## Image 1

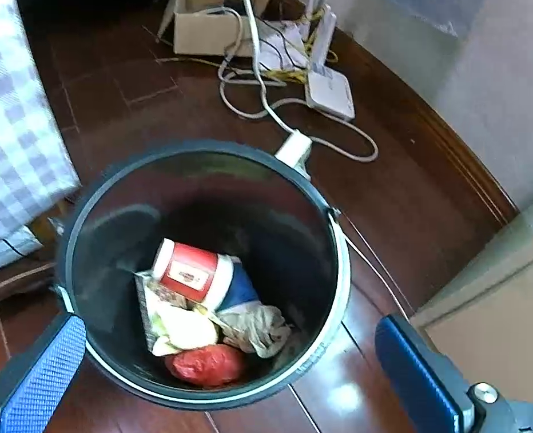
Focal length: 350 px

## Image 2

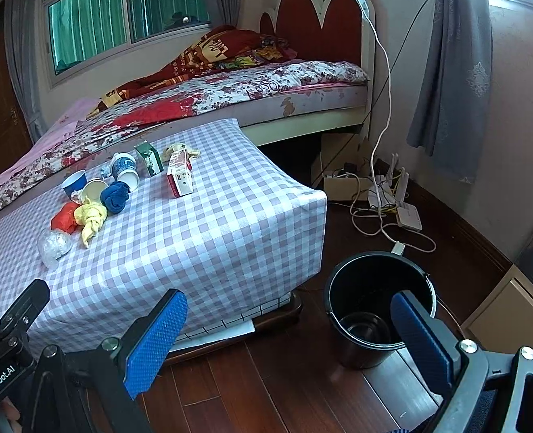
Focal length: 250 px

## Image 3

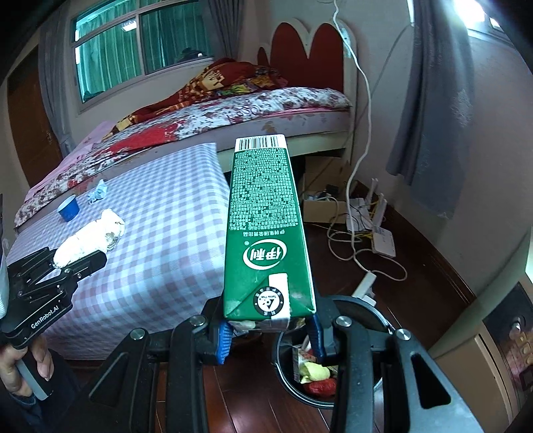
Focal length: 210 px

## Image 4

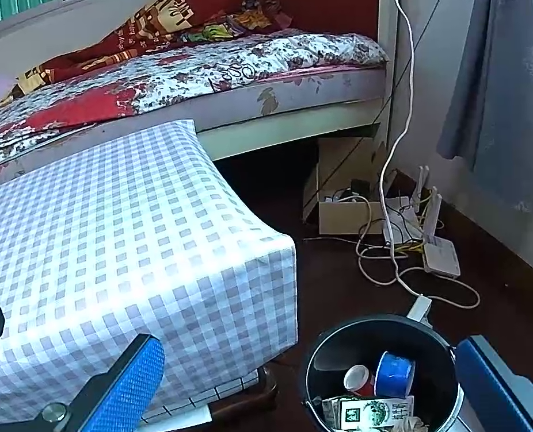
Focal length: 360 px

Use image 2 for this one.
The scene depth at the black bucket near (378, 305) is 59.9 cm.
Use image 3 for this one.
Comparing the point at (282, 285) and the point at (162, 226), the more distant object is the point at (162, 226).
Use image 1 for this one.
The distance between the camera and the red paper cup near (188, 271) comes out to 37.5 cm.
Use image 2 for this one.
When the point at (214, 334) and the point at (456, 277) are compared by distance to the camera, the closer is the point at (214, 334).
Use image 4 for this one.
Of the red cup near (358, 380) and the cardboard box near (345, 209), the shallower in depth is the red cup.
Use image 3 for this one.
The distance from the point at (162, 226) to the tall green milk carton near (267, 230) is 28.0 cm.
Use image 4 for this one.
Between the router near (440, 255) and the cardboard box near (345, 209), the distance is 31.0 cm.
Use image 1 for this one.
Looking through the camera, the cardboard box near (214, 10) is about 73.5 cm away.
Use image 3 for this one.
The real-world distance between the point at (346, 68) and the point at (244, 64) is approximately 87.0 cm.
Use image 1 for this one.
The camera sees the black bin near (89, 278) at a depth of 29.1 cm.
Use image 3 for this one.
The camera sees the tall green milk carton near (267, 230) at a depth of 9.6 cm.
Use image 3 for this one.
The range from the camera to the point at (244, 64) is 116.4 cm.
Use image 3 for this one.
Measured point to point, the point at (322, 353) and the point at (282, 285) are 3.2 cm apart.
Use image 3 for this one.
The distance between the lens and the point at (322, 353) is 6.4 cm.
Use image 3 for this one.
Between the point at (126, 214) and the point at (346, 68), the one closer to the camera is the point at (126, 214).
